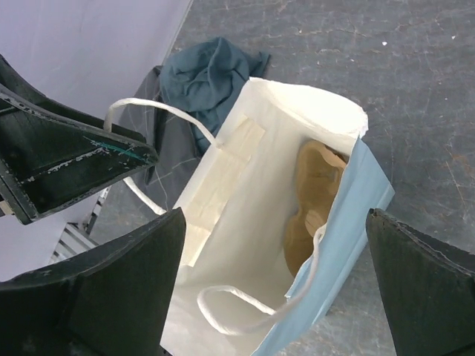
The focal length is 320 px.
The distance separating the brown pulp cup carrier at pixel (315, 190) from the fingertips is 11 inches.
